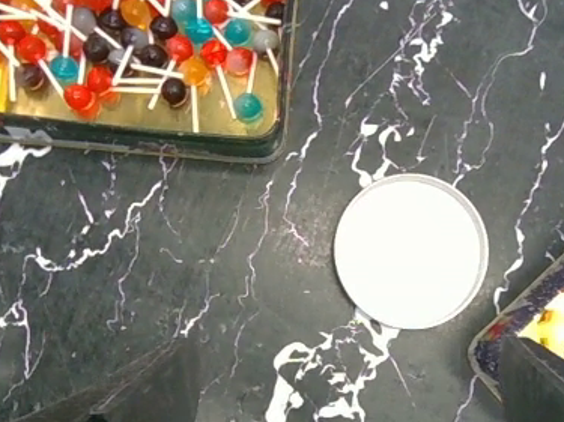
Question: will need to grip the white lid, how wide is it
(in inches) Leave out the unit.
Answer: 3.4

